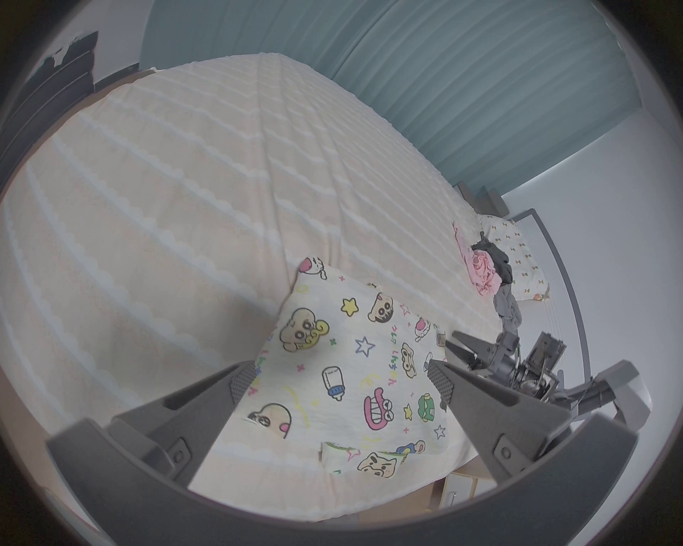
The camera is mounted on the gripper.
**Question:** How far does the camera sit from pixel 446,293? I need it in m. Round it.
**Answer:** That's 0.45 m.

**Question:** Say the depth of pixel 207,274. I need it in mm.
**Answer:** Around 173 mm.

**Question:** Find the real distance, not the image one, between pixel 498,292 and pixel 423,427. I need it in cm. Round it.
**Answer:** About 87 cm, straight-line.

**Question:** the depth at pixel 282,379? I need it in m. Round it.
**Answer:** Its depth is about 0.15 m.

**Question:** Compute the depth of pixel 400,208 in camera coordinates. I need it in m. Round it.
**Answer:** It's about 0.47 m away.

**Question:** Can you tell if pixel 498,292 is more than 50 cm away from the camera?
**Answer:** yes

